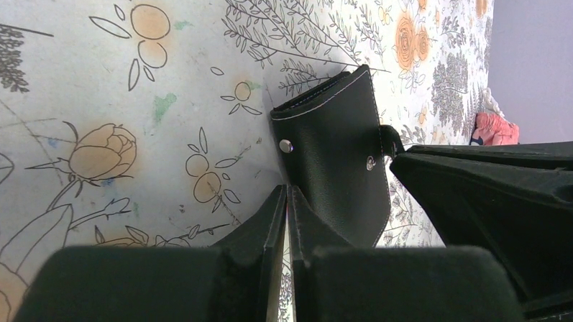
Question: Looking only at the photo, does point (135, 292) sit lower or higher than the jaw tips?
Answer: lower

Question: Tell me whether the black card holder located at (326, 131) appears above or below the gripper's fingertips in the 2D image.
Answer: above

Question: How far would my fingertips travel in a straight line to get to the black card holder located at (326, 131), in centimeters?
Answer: 3.5 centimeters

